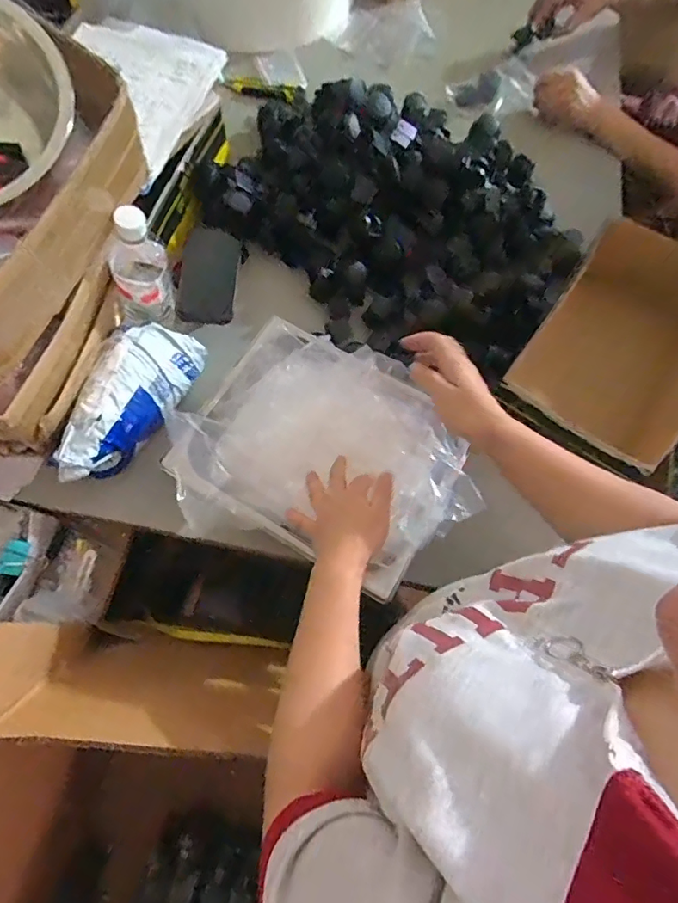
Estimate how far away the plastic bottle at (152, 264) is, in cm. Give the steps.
Endpoints: (121, 205), (175, 330)
Physical size ≈ 17.5 cm
Size in the image = sqrt((175 - 121)^2 + (330 - 205)^2) = 136 px
Focal length ≈ 490 px
Depth = focal length * physical size / size in the image = 490 * 17.5 / 136 = 63.1 cm
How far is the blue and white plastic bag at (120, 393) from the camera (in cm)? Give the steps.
Endpoints: (173, 330), (67, 481)
Physical size ≈ 24.1 cm
Size in the image = sqrt((173 - 67)^2 + (481 - 330)^2) = 184 px
Depth = focal length * physical size / size in the image = 490 * 24.1 / 184 = 64.2 cm
